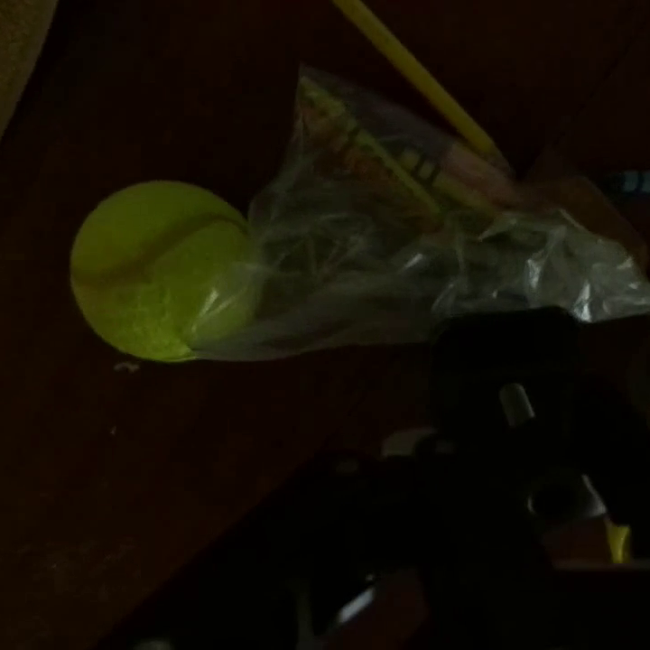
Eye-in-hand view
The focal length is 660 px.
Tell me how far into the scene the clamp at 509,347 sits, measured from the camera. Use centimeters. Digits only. 19.6
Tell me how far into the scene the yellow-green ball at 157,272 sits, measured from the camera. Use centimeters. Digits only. 21.4
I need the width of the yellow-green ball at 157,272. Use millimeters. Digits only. 60
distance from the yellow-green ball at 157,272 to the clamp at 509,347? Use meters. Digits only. 0.115
